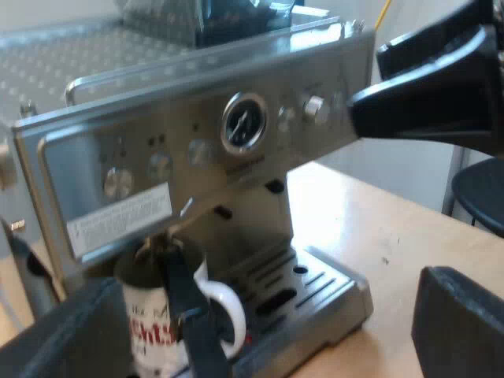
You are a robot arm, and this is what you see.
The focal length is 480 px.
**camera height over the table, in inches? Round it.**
16 inches

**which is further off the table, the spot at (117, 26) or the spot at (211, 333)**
the spot at (117, 26)

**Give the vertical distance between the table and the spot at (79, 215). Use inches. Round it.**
10 inches

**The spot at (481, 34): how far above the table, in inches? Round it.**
14 inches

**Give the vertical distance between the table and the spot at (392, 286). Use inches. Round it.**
0 inches

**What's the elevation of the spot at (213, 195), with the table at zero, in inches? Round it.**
9 inches

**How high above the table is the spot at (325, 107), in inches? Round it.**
11 inches

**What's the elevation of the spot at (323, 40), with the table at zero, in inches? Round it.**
13 inches

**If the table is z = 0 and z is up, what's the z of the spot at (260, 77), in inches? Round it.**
12 inches

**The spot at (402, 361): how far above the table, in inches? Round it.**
0 inches

